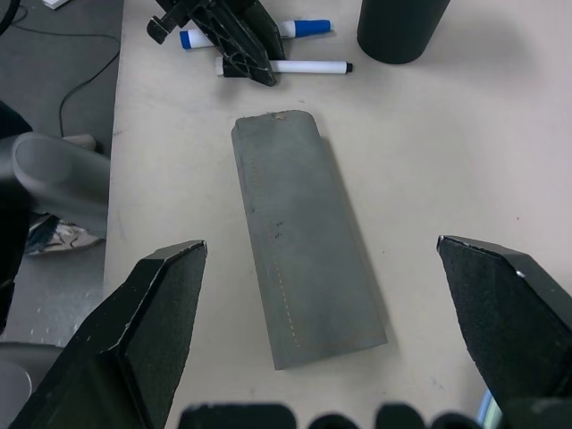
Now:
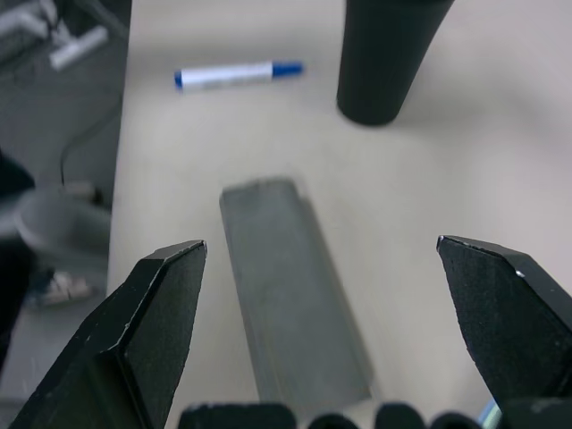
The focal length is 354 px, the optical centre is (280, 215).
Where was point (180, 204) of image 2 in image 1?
[189, 139]
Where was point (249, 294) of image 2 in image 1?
[263, 232]
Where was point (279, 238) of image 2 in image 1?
[295, 174]
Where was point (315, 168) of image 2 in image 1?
[333, 105]
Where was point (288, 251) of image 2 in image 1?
[305, 189]
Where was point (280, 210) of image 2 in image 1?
[296, 146]
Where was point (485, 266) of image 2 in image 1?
on the gripper
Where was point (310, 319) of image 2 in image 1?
[328, 258]
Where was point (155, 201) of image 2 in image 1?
[161, 135]
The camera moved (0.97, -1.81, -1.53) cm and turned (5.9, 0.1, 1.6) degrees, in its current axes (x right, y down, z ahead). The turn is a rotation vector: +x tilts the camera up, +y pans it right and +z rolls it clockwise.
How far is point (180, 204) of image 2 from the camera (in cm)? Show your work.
Match in image 1: (189, 139)
Lens distortion: small
Without the rotation = (189, 139) rotated by (-5.9, -0.1, -1.6) degrees = (188, 179)
Shift in y = 179 - 204 = -25 px
Pixels from centre = 179 - 215 = -36 px
Depth = (focal length * move down - pixels from centre * move ahead) / shift = (354 * (-1.81) - (-36) * (-1.53)) / (-25) = (-640.74 - 55.08) / (-25) = -695.82 / (-25) = 27.8 cm
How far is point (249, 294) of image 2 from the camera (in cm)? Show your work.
Match in image 1: (263, 232)
Lens distortion: small
Without the rotation = (263, 232) rotated by (-5.9, -0.1, -1.6) degrees = (263, 269)
Shift in y = 269 - 294 = -25 px
Pixels from centre = 269 - 215 = 54 px
Depth = (focal length * move down - pixels from centre * move ahead) / shift = (354 * (-1.81) - 54 * (-1.53)) / (-25) = (-640.74 - (-82.62)) / (-25) = -558.12 / (-25) = 22.3 cm
